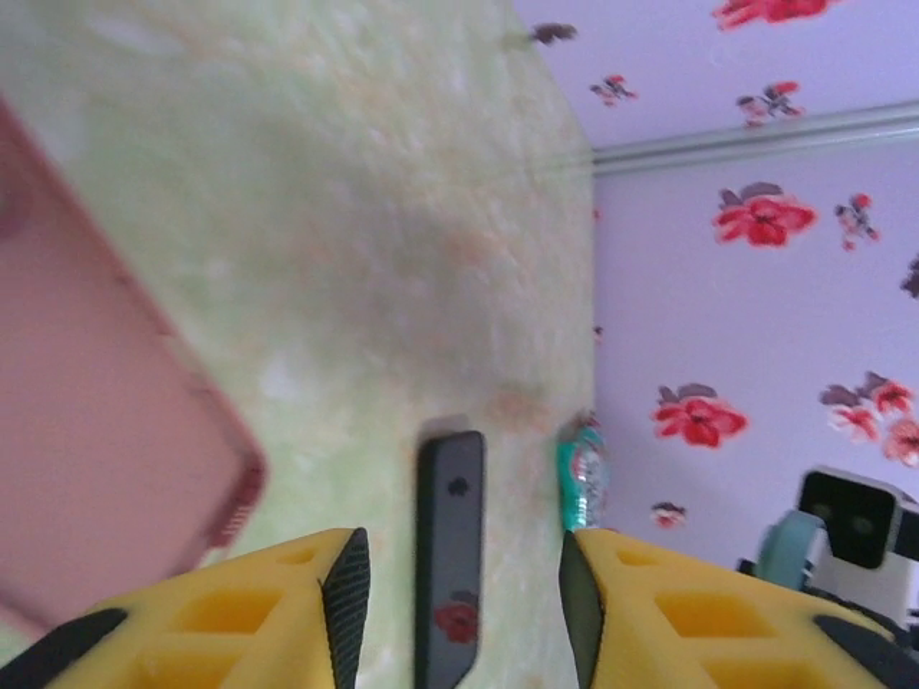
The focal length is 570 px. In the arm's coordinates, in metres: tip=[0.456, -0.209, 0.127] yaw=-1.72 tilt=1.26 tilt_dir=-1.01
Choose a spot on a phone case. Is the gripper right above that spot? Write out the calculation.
Phone case: pixel (101, 431)
Spot straight below the gripper: (62, 486)
Gap right in the image: about 0.008 m
Gap up in the image: about 0.013 m
Image right, in the arm's axes = (cos(yaw), sin(yaw)) = (cos(-1.72), sin(-1.72)) = (-0.149, -0.989)
Image up, in the arm's axes = (-sin(yaw), cos(yaw)) = (0.989, -0.149)
Move = gap right * image right + gap up * image up = 0.008 * (-0.149, -0.989) + 0.013 * (0.989, -0.149) = (0.012, -0.010) m
Target = tip + move = (0.456, -0.209) + (0.012, -0.010) = (0.468, -0.219) m
Distance to move = sqrt(0.012^2 + (-0.010)^2) = 0.016 m
Lined up (within 0.02 m)? 0.016 < 0.02, so yes
